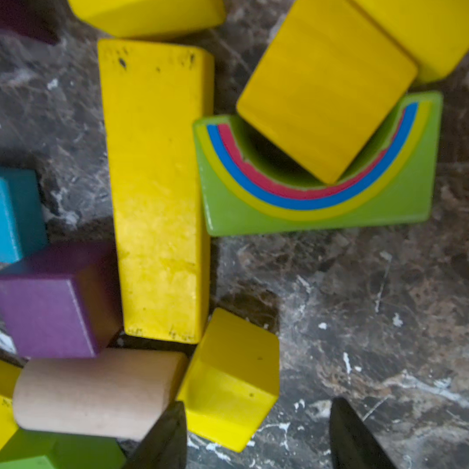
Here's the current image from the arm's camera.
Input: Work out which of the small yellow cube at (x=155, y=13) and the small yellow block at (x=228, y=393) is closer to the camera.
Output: the small yellow cube
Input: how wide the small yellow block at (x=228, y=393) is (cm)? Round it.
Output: around 3cm
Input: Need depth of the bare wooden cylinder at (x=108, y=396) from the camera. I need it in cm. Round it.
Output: around 11cm
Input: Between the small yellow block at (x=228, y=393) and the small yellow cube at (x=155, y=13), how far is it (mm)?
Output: around 102mm
